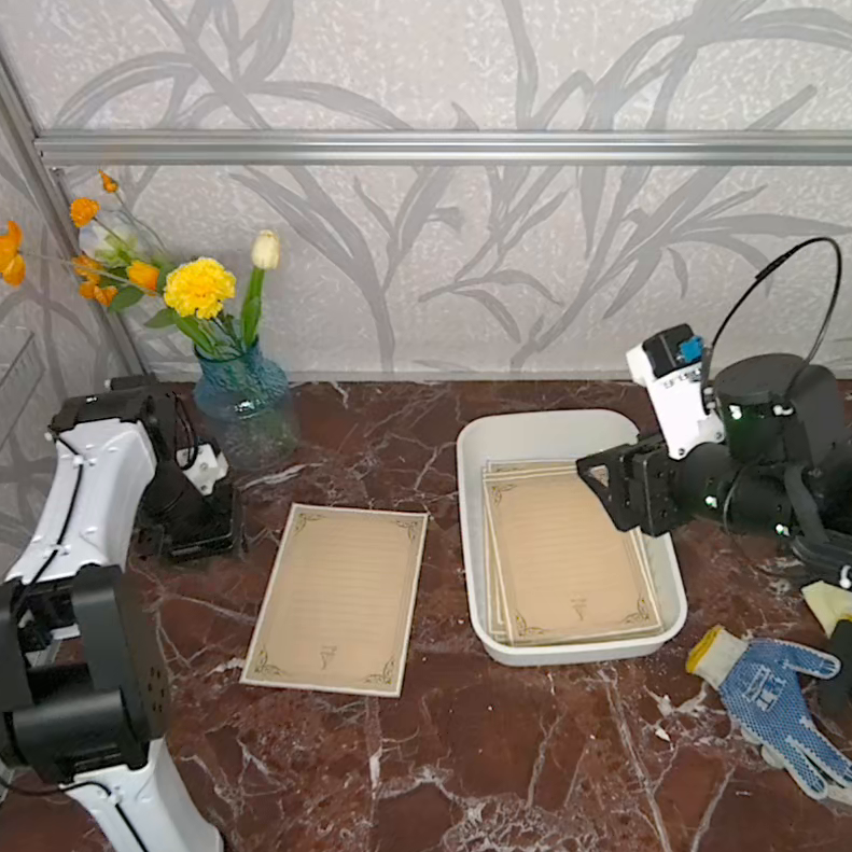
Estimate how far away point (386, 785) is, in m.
0.848
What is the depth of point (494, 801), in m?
0.836
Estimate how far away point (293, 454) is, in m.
1.144
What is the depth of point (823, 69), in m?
0.917
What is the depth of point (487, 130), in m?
0.966
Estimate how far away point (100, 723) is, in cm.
49.8
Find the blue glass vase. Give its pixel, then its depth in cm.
(247, 404), 104.5 cm
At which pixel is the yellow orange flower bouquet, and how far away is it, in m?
(115, 261), 1.020 m
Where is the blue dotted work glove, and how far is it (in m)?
(762, 683), 0.916 m
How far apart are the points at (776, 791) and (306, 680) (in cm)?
53.1
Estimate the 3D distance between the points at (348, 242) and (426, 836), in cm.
74.9
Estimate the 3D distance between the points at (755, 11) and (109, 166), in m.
0.790
